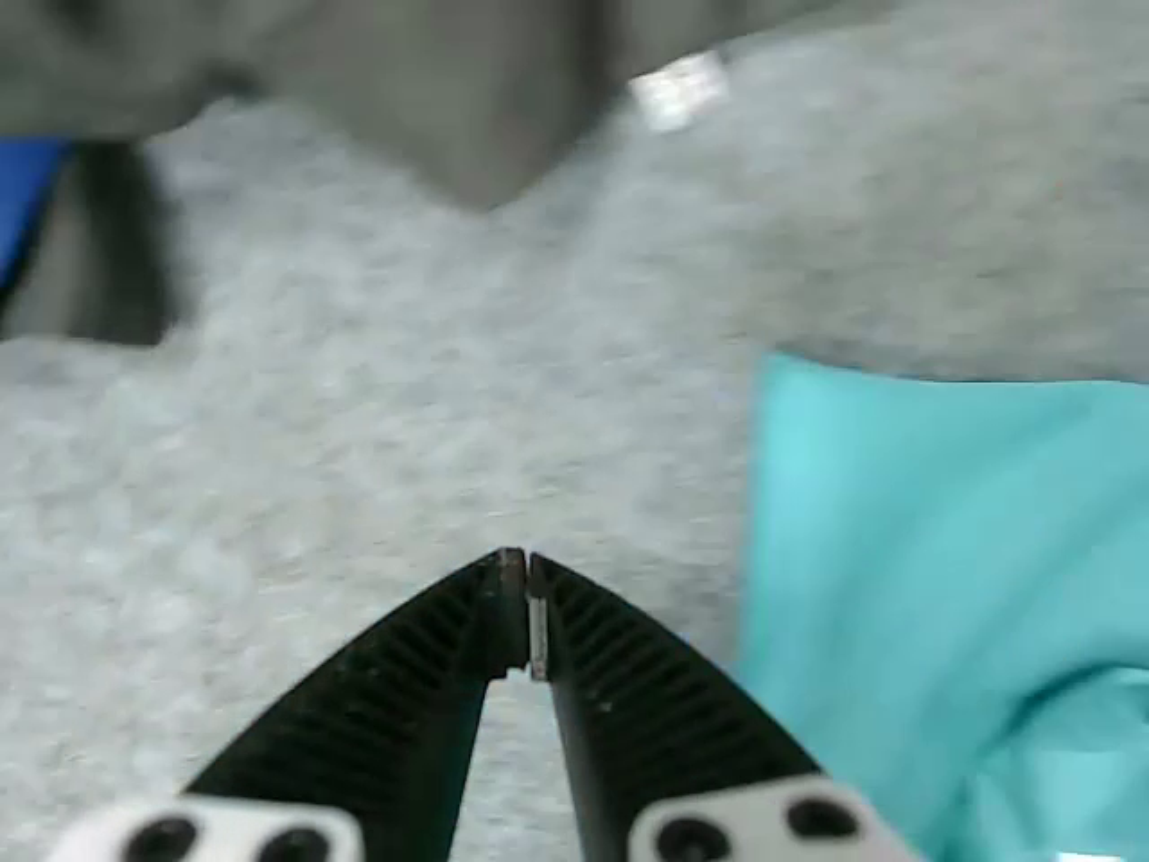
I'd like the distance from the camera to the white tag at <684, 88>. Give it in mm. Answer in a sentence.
Measured from the camera, the white tag at <684, 88> is 169 millimetres away.
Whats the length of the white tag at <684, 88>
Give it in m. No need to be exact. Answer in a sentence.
The span of the white tag at <684, 88> along its longest direction is 0.02 metres.
